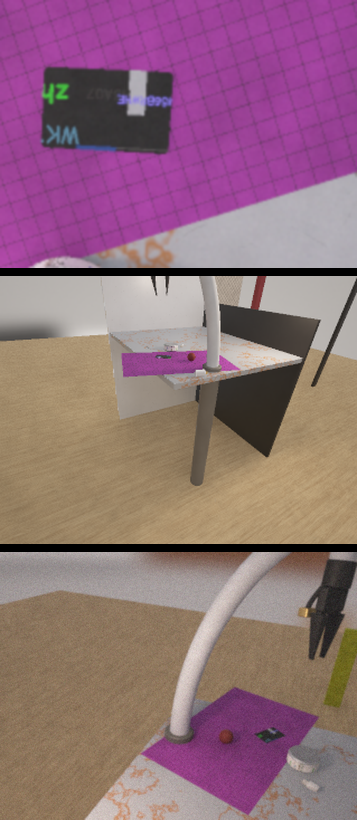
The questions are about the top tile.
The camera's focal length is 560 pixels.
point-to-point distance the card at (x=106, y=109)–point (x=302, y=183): 0.14m
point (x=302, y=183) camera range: 0.38m
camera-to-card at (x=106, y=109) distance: 0.38m
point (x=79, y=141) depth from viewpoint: 0.38m
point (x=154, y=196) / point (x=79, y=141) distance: 0.06m
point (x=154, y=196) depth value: 0.38m
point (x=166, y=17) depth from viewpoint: 0.38m
